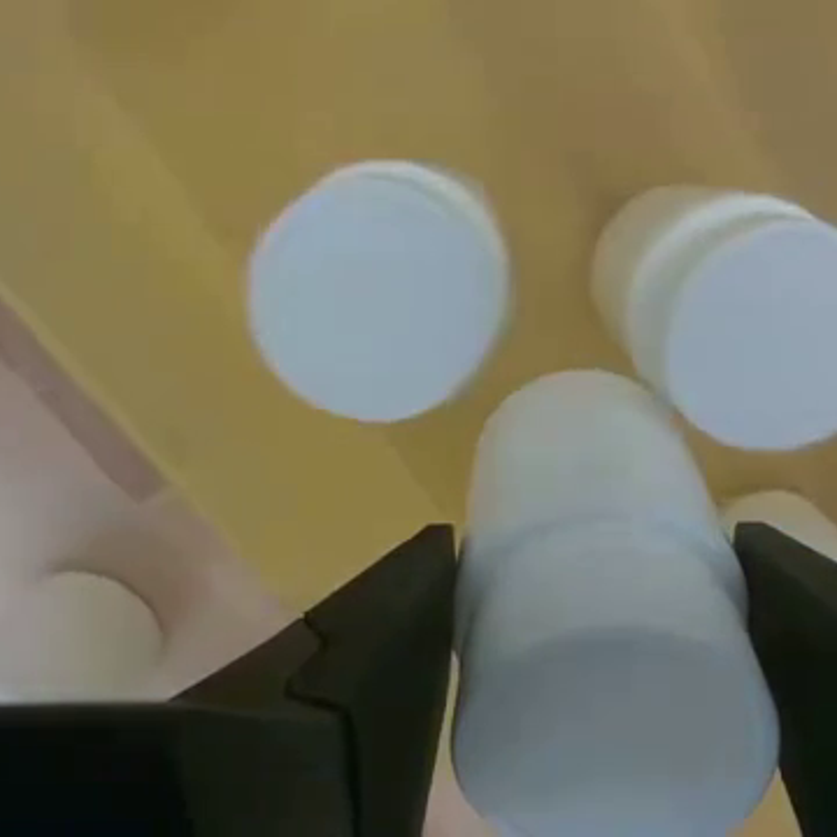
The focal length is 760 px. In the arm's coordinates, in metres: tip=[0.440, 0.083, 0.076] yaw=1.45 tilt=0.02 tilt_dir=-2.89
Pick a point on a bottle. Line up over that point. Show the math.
Bottle: pixel (594, 580)
Going straight down, the gripper lands at: (598, 553)
Gap right in the picture ≈ -0.003 m
Gap up in the picture ≈ 0.010 m, after correcting for the viewing angle (in raw pixels, the point is below the landing spot)
Picture right, in the arm's axes = (cos(yaw), sin(yaw)) = (cos(1.45), sin(1.45)) = (0.121, 0.993)
Picture up, in the arm's axes = (-sin(yaw), cos(yaw)) = (-0.993, 0.121)
Move = gap right * picture right + gap up * picture up = -0.003 * (0.121, 0.993) + 0.010 * (-0.993, 0.121) = (-0.010, -0.002) m
Goal = tip + move = (0.440, 0.083) + (-0.010, -0.002) = (0.430, 0.081) m
Length of the move = sqrt((-0.010)^2 + (-0.002)^2) = 0.010 m
Lined up before moving (within 0.02 m)? 0.010 < 0.02, so yes
